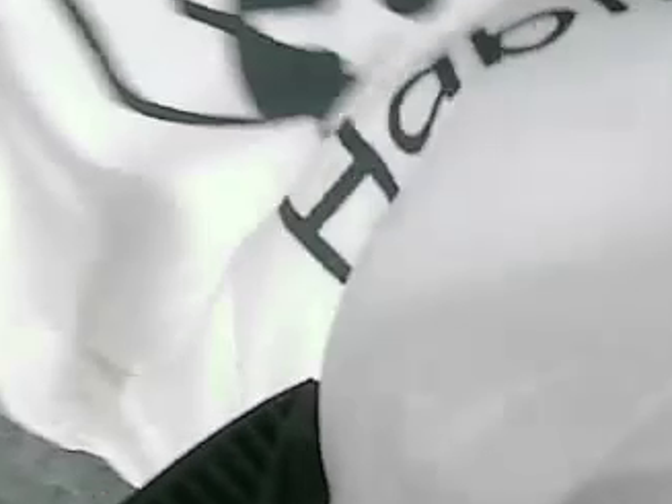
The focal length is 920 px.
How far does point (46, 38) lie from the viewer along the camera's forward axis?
0.629 ft

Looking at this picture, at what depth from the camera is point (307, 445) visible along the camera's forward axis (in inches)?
4.73

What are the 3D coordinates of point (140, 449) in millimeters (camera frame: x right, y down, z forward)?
(-46, 47, 225)

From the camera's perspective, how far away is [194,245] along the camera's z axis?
0.671 feet

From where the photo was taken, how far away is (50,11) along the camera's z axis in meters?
0.189

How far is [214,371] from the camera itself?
0.683 ft

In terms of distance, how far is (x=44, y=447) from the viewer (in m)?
0.232

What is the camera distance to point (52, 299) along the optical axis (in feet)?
0.693

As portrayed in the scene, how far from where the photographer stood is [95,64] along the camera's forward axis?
7.56 inches

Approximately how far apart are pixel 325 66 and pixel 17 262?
80 millimetres

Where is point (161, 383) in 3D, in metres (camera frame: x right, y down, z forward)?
(-0.040, 0.030, 0.217)

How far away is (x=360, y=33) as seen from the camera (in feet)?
0.598

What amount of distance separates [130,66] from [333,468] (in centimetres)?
10.4

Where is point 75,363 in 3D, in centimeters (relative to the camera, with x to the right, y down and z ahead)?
(-5.9, 2.5, 21.6)
